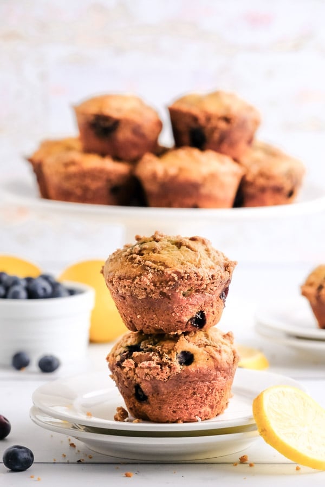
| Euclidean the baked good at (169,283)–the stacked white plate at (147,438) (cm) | 8.9 |
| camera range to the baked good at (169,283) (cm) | 64.9 |
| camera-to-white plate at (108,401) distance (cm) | 69.6 |
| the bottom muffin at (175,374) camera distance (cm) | 65.5 |
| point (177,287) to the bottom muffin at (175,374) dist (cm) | 5.0 |
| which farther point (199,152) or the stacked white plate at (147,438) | point (199,152) |
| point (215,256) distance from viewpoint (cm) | 67.2 |
